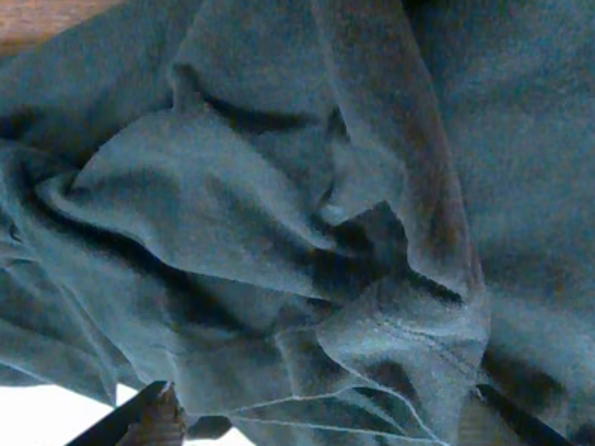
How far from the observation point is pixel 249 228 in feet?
0.566

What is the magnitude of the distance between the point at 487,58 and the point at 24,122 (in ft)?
0.587

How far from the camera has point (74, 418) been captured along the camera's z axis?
0.894 feet

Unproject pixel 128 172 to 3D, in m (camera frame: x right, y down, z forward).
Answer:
(-0.062, -0.019, 0.184)

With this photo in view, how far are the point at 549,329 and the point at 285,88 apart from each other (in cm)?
11.5

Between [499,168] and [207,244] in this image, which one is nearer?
[499,168]

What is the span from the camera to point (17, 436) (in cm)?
29.8

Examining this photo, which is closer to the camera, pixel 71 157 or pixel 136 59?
pixel 136 59

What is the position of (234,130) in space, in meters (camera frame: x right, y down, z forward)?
(-0.020, -0.030, 0.161)

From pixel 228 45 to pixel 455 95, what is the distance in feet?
0.236

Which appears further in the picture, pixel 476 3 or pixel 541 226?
pixel 541 226

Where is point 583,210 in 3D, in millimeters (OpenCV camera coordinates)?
(87, -4, 144)

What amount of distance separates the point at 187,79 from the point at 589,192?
13.1 centimetres

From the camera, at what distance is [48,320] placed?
0.242m

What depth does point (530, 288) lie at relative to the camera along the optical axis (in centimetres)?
15.3

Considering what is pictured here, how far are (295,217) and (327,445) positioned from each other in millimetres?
97

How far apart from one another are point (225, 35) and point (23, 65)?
90 millimetres

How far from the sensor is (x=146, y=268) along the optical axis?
196 millimetres

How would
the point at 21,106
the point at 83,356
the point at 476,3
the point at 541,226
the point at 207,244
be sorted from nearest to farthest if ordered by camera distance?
the point at 476,3 → the point at 541,226 → the point at 207,244 → the point at 21,106 → the point at 83,356

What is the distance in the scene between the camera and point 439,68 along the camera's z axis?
0.137 meters

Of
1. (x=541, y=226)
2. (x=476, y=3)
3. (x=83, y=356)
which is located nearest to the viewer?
(x=476, y=3)

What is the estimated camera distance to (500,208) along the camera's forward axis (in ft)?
0.493

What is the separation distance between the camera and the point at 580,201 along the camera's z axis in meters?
0.143
